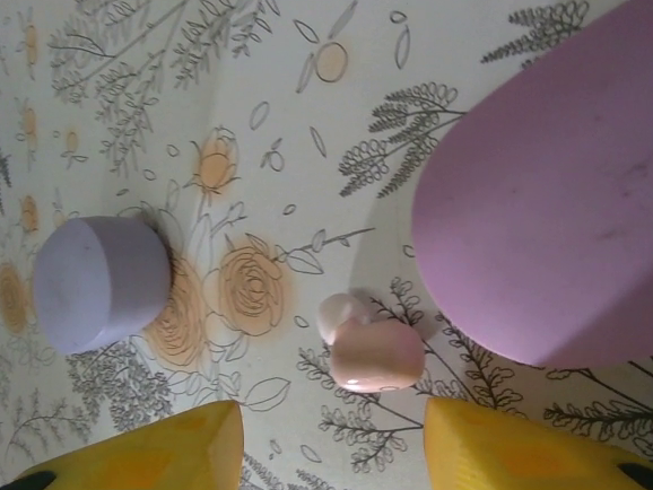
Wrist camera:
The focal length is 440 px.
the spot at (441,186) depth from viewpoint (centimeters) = 6.7
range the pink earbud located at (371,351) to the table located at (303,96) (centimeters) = 6.4
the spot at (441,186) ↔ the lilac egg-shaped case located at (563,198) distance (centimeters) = 1.7
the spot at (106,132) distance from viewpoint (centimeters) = 16.7
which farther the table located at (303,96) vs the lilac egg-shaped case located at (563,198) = table
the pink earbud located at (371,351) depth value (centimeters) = 9.1
